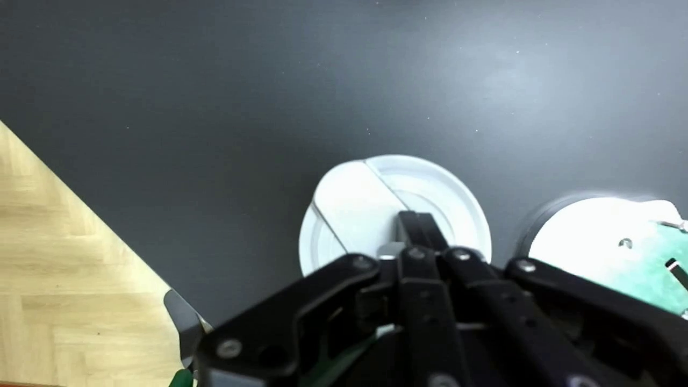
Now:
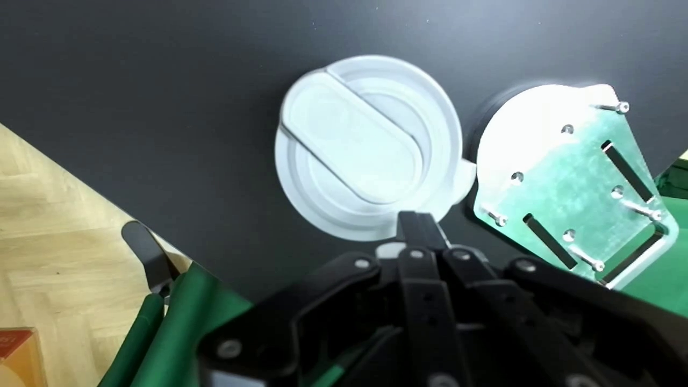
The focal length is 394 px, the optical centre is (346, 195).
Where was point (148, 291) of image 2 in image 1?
[179, 362]
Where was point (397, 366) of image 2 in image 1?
on the gripper
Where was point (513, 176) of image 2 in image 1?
hidden
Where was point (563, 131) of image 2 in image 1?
[621, 244]
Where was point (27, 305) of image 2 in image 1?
[64, 363]
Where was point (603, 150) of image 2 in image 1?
[668, 269]
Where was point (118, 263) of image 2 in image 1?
[155, 329]
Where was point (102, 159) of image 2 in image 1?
[160, 240]
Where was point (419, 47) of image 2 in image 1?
[468, 154]
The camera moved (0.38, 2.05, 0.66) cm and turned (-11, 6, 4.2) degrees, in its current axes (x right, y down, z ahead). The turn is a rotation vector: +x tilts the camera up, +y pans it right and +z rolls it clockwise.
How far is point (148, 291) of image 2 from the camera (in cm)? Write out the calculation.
Same point in image 1: (179, 362)
Lens distortion: small
With the camera's turn undone = (179, 362) rotated by (11, -6, -4.2) degrees = (151, 297)
Disparity in y = 297 - 291 = 6 px, too small to triangulate
Depth ≈ 122.4 cm
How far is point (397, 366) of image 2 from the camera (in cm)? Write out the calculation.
Same point in image 1: it moves with the camera, so can't triangulate
Depth ≈ 8.3 cm
